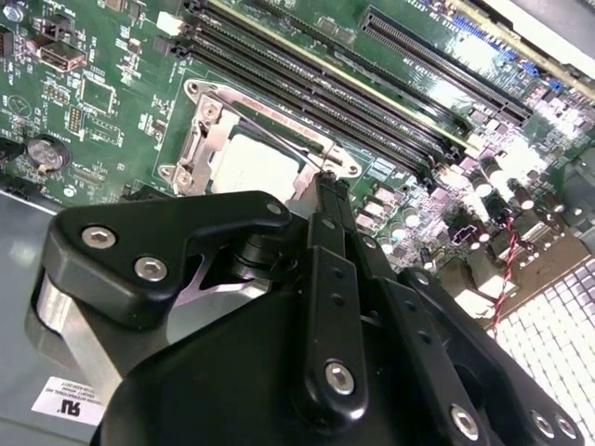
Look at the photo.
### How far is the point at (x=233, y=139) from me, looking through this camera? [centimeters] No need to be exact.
19 cm

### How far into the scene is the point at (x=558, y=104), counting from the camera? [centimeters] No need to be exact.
17 cm

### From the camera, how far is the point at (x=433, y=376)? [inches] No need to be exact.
3 in

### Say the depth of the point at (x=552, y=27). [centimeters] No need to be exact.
9 cm

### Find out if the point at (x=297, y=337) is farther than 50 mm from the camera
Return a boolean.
true

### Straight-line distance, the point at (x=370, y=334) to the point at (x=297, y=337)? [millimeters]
23 mm

